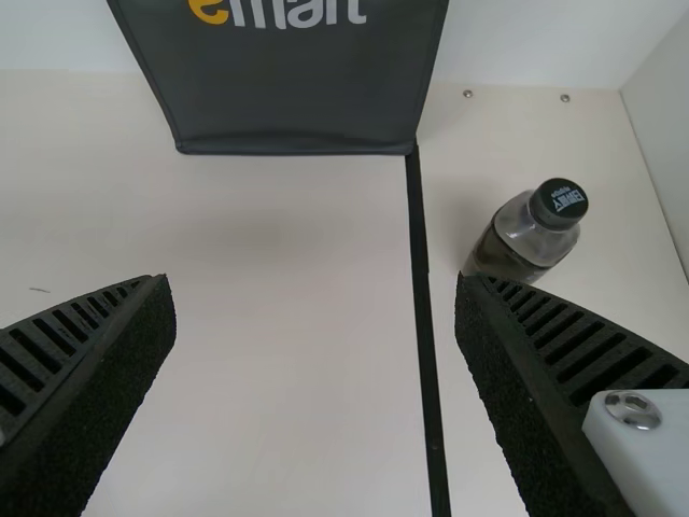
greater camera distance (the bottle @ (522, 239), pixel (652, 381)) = bottle @ (522, 239)
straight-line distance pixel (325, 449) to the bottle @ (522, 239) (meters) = 0.257
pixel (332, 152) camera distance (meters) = 0.527
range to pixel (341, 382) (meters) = 0.416
